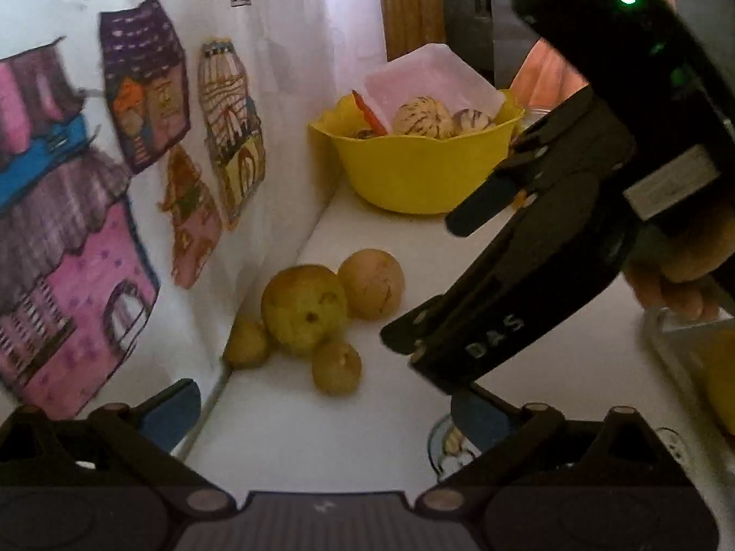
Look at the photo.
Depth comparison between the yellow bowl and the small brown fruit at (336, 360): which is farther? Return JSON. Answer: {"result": "yellow bowl"}
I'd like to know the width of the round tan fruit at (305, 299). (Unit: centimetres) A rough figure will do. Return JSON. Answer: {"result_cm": 5}
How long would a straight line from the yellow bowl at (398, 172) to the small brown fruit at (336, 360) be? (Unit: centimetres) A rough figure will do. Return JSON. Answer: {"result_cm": 20}
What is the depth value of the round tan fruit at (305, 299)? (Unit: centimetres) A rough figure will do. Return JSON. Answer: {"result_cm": 22}
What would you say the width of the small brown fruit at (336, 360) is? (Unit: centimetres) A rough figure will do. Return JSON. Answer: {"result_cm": 3}
